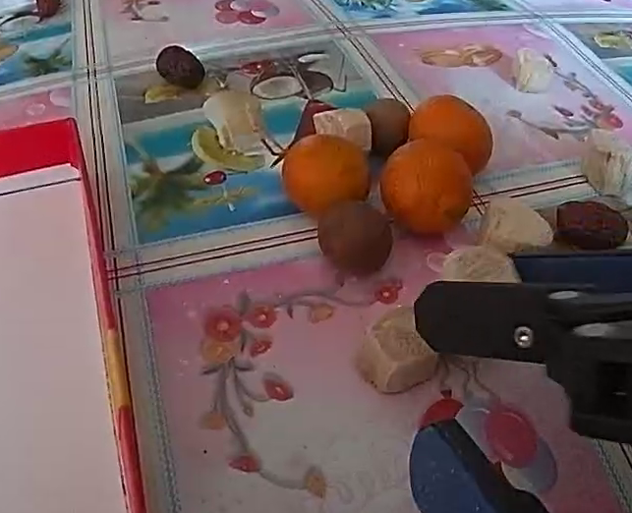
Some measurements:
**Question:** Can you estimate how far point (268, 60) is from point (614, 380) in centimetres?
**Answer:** 25.9 centimeters.

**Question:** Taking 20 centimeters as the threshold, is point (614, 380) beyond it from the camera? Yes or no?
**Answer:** No.

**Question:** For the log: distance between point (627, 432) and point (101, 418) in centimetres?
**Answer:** 13.6 centimeters.

